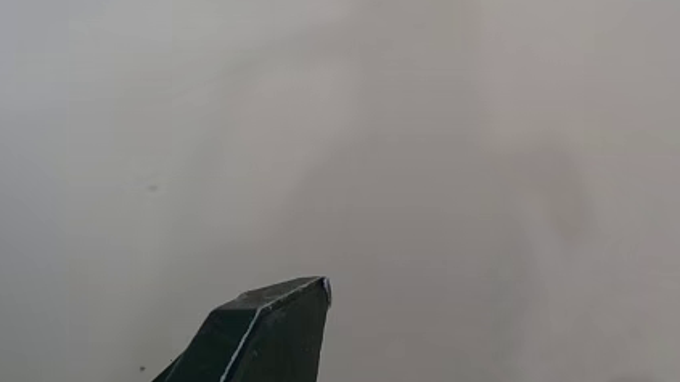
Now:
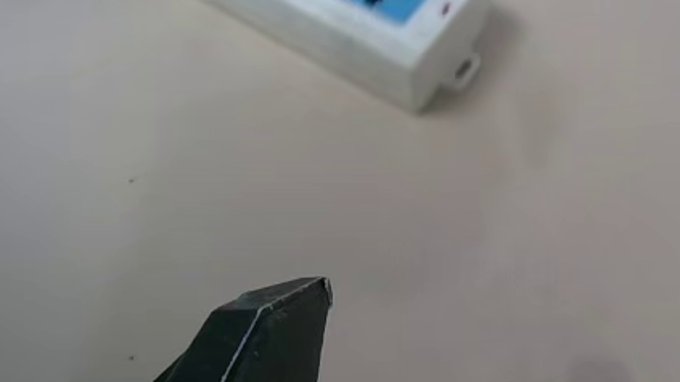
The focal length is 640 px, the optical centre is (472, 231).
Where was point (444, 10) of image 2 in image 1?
moved
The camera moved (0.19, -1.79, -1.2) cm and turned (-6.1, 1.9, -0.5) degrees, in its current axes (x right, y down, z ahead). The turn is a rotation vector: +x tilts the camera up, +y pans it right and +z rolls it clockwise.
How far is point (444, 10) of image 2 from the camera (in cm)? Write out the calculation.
Match in image 1: it moved, so can't triangulate
Depth ≈ 24.1 cm
